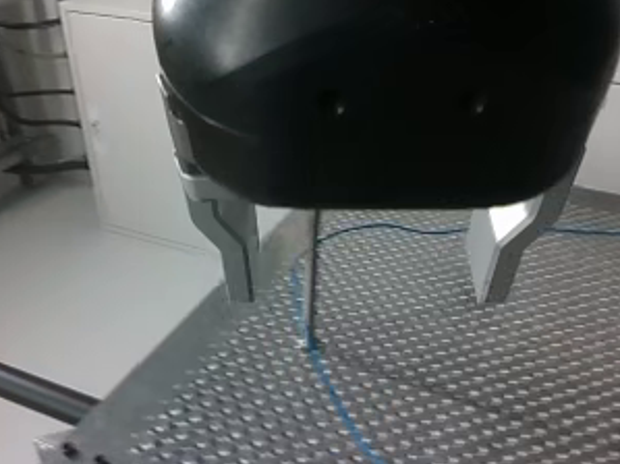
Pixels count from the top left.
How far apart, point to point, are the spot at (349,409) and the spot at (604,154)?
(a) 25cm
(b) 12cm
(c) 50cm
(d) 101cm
d
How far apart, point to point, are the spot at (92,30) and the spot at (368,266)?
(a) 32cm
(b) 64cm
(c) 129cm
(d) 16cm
c
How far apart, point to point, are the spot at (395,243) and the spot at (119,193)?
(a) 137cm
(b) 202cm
a
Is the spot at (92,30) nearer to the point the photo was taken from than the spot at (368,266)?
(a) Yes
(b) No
b
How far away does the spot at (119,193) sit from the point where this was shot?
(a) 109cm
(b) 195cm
b
